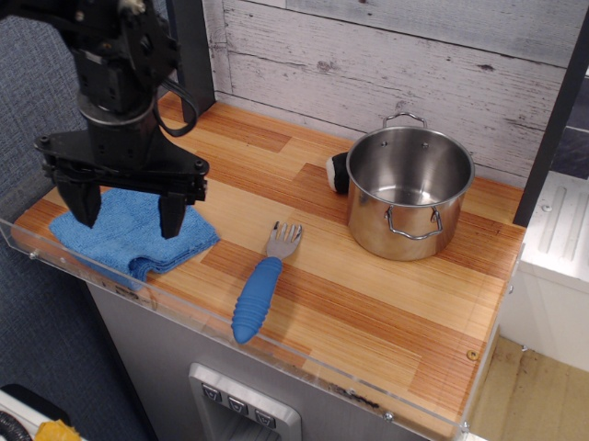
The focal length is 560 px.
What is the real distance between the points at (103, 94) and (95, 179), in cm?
8.0
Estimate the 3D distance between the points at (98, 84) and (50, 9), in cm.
7.6
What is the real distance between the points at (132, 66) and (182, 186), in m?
0.09
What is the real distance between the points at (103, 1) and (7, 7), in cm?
5.5
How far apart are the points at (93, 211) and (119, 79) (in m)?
0.14
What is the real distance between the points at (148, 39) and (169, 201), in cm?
10.7
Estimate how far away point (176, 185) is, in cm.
34.7
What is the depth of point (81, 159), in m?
0.33
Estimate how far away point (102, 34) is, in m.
0.24
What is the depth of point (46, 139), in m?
0.34
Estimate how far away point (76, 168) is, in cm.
34.7
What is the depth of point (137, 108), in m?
0.30
